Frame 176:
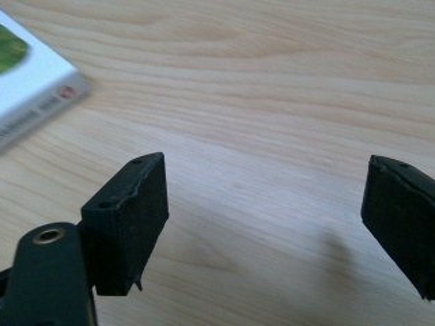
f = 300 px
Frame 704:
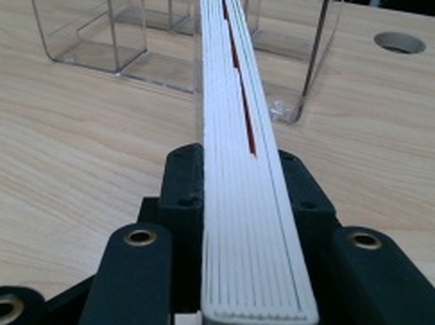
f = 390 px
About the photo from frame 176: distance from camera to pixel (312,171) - 0.128 meters
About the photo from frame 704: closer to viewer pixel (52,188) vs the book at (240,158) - the book at (240,158)
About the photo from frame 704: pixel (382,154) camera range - 0.277 meters
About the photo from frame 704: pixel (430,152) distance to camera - 0.280 meters
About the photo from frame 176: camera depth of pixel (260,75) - 0.160 meters
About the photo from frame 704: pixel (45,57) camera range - 0.365 meters
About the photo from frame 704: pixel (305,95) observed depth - 0.279 meters
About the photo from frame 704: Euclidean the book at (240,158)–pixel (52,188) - 0.189 meters
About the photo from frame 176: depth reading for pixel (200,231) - 0.119 meters
